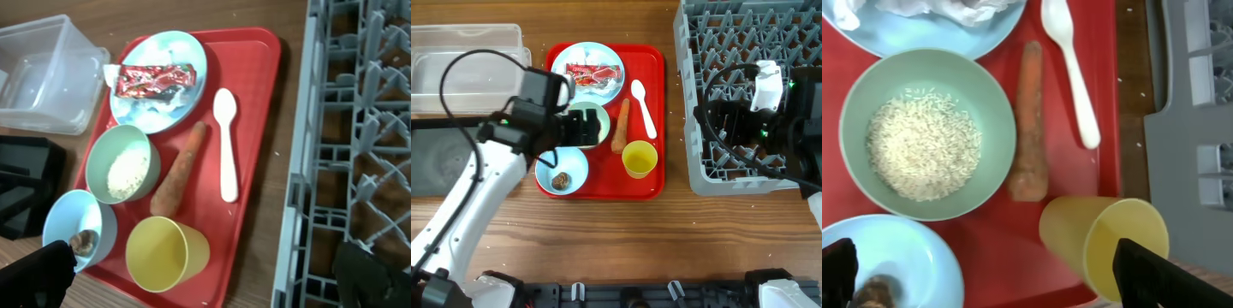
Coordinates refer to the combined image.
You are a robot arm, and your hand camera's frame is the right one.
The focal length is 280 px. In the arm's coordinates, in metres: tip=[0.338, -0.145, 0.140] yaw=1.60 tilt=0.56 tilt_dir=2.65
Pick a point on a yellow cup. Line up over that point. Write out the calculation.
Yellow cup: at (1107, 240)
Spot straight below the gripper: (938, 202)
Gap right in the picture ≈ 0.130 m
Gap up in the picture ≈ -0.031 m
Picture right, in the arm's axes = (cos(yaw), sin(yaw)) = (cos(1.60), sin(1.60)) = (-0.029, 1.000)
Picture up, in the arm's axes = (-sin(yaw), cos(yaw)) = (-1.000, -0.029)
Move = gap right × picture right + gap up × picture up = 0.130 × (-0.029, 1.000) + (-0.031) × (-1.000, -0.029) = (0.027, 0.131) m
Goal = tip + move = (0.338, -0.145) + (0.027, 0.131) = (0.365, -0.014) m
Length of the move = √(0.027² + 0.131²) = 0.134 m
Already lined up (within 0.02 m)? 0.134 ≥ 0.02, so no
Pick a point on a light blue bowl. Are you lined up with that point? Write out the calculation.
Light blue bowl: at (910, 255)
Spot straight below the gripper: (938, 202)
Gap right in the picture ≈ -0.019 m
Gap up in the picture ≈ -0.045 m
Picture right, in the arm's axes = (cos(yaw), sin(yaw)) = (cos(1.60), sin(1.60)) = (-0.029, 1.000)
Picture up, in the arm's axes = (-sin(yaw), cos(yaw)) = (-1.000, -0.029)
Move = gap right × picture right + gap up × picture up = -0.019 × (-0.029, 1.000) + (-0.045) × (-1.000, -0.029) = (0.046, -0.018) m
Goal = tip + move = (0.338, -0.145) + (0.046, -0.018) = (0.384, -0.163) m
Length of the move = √(0.046² + (-0.018)²) = 0.049 m
Lined up (within 0.02 m)? 0.049 ≥ 0.02, so no
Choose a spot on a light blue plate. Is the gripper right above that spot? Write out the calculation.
Light blue plate: at (918, 38)
Spot straight below the gripper: (938, 202)
Gap right in the picture ≈ -0.015 m
Gap up in the picture ≈ 0.132 m
Picture right, in the arm's axes = (cos(yaw), sin(yaw)) = (cos(1.60), sin(1.60)) = (-0.029, 1.000)
Picture up, in the arm's axes = (-sin(yaw), cos(yaw)) = (-1.000, -0.029)
Move = gap right × picture right + gap up × picture up = -0.015 × (-0.029, 1.000) + 0.132 × (-1.000, -0.029) = (-0.132, -0.019) m
Goal = tip + move = (0.338, -0.145) + (-0.132, -0.019) = (0.206, -0.164) m
Length of the move = √((-0.132)² + (-0.019)²) = 0.133 m
Lined up (within 0.02 m)? 0.133 ≥ 0.02, so no
